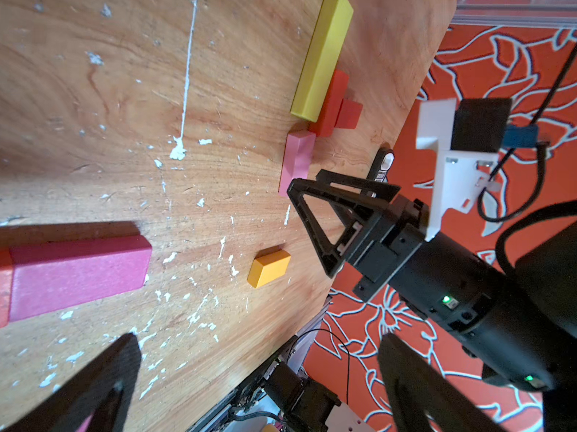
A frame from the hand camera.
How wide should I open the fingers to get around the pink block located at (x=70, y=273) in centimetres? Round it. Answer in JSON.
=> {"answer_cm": 3}
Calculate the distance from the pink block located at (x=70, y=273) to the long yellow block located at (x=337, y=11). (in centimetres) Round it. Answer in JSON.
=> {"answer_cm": 24}
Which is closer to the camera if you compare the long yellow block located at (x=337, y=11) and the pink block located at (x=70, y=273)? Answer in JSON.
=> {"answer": "pink block"}
